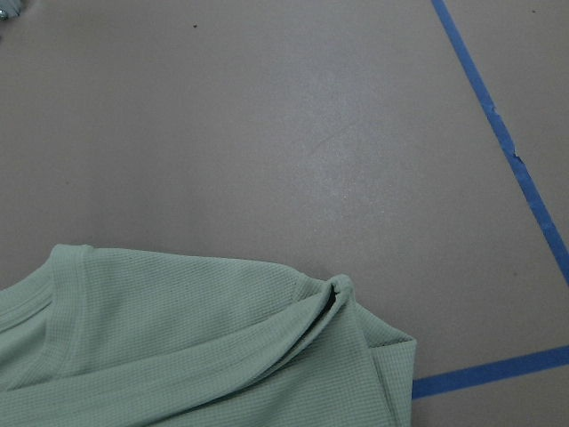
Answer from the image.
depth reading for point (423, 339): 25.0 centimeters.
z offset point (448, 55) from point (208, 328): 8.0 centimeters.
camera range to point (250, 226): 28.4 centimeters.
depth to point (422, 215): 28.2 centimeters.
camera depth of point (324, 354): 24.6 centimeters.
